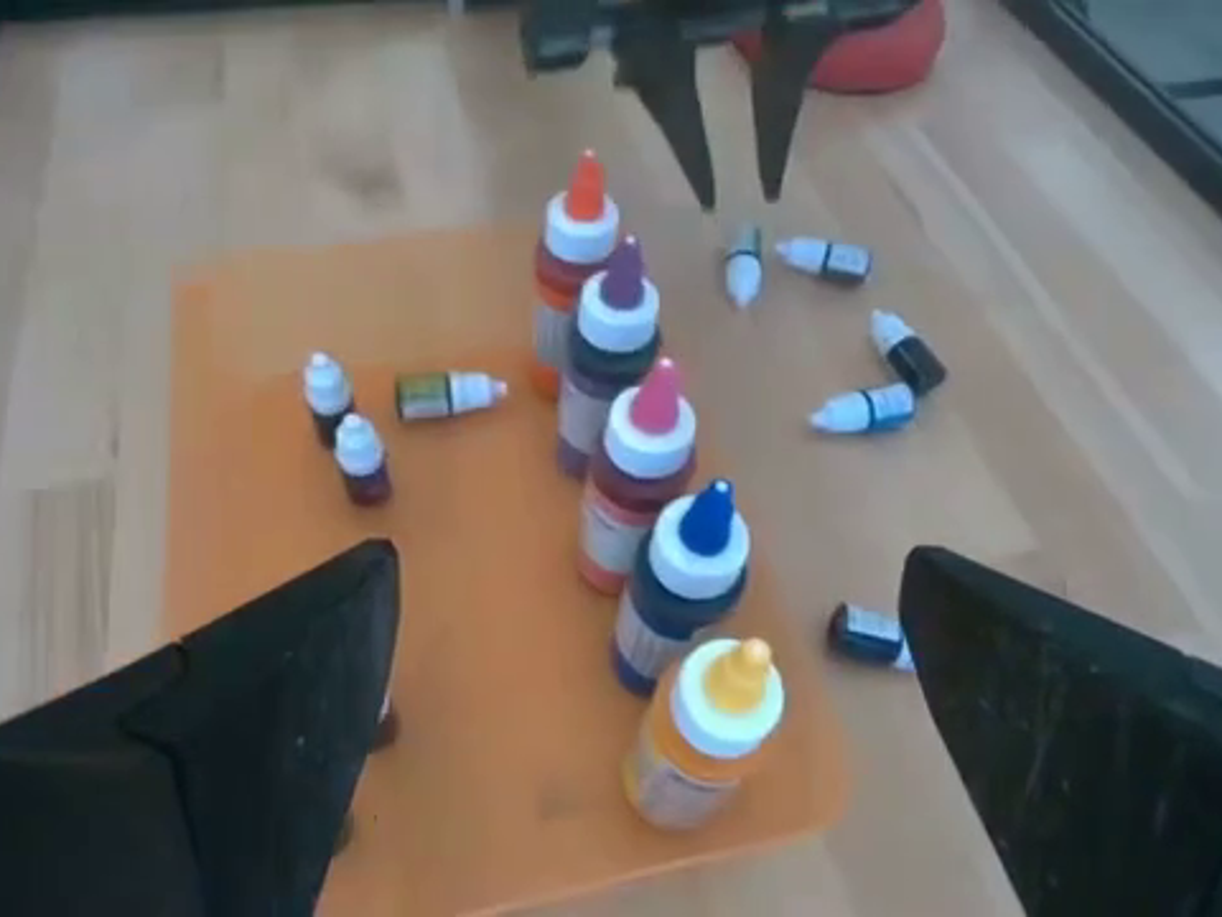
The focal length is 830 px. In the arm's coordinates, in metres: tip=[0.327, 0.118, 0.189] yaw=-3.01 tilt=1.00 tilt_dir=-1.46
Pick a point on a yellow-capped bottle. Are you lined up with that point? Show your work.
Yellow-capped bottle: pixel (721, 699)
Where the gripper would land if lowered vertically: (591, 881)
Gap right in the picture ~ 0.028 m
Gap up in the picture ~ 0.026 m
Picture right, in the arm's axes = (cos(yaw), sin(yaw)) = (cos(-3.01), sin(-3.01)) = (-0.991, -0.131)
Picture up, in the arm's axes = (-sin(yaw), cos(yaw)) = (0.131, -0.991)
Move = gap right * picture right + gap up * picture up = 0.028 * (-0.991, -0.131) + 0.026 * (0.131, -0.991) = (-0.024, -0.029) m
New position = tip + move = (0.327, 0.118) + (-0.024, -0.029) = (0.303, 0.089) m
Length of the move = sqrt((-0.024)**2 + (-0.029)**2) = 0.038 m
Lined up (within 0.02 m)? 0.038 >= 0.02, so no
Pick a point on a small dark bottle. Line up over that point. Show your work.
Small dark bottle: pixel (360, 454)
Where the gripper would land if lowered vertically: (591, 881)
Gap right in the picture ~ -0.089 m
Gap up in the picture ~ 0.139 m
Picture right, in the arm's axes = (cos(yaw), sin(yaw)) = (cos(-3.01), sin(-3.01)) = (-0.991, -0.131)
Picture up, in the arm's axes = (-sin(yaw), cos(yaw)) = (0.131, -0.991)
Move = gap right * picture right + gap up * picture up = -0.089 * (-0.991, -0.131) + 0.139 * (0.131, -0.991) = (0.106, -0.126) m
New position = tip + move = (0.327, 0.118) + (0.106, -0.126) = (0.433, -0.008) m
Length of the move = sqrt(0.106**2 + (-0.126)**2) = 0.165 m
Lined up already (within 0.02 m)? 0.165 >= 0.02, so no
